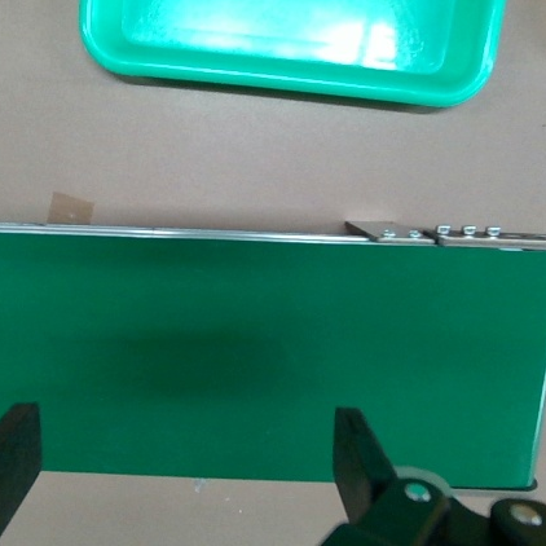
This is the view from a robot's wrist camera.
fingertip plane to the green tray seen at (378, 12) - 18 cm
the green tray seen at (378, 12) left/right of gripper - right
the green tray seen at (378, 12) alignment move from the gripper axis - right 11 cm, up 18 cm
